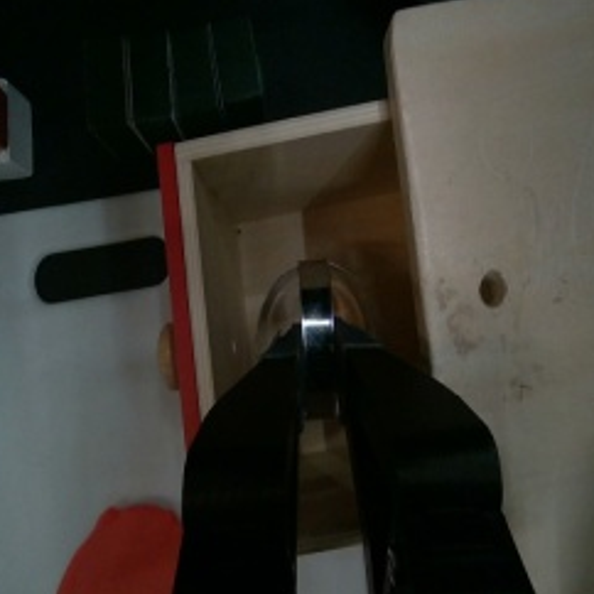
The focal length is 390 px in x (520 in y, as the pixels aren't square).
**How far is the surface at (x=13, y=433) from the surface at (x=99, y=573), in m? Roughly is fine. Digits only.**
0.07

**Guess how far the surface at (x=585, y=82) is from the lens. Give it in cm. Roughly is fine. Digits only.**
12

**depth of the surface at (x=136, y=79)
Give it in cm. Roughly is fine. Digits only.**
18

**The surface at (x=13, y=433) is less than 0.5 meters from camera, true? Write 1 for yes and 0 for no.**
1

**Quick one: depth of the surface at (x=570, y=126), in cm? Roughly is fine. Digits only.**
12

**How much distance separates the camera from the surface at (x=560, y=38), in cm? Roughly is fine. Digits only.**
12

